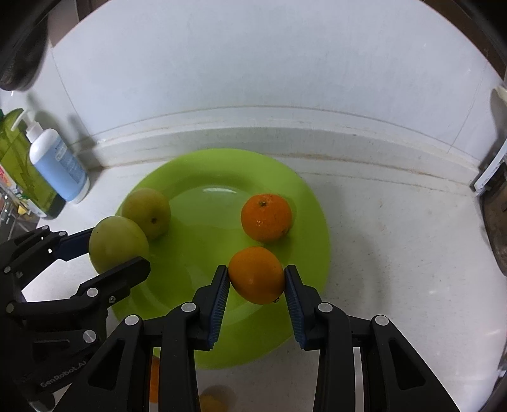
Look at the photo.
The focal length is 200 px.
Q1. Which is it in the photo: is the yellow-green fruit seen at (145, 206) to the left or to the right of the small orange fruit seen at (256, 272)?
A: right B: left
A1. B

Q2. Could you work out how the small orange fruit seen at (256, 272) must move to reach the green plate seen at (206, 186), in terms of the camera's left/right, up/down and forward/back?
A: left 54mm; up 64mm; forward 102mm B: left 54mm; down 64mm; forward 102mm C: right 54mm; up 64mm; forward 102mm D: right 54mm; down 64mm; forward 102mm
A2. A

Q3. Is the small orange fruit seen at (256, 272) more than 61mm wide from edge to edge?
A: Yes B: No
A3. B

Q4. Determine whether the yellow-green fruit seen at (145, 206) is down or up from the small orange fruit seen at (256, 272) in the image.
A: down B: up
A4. B

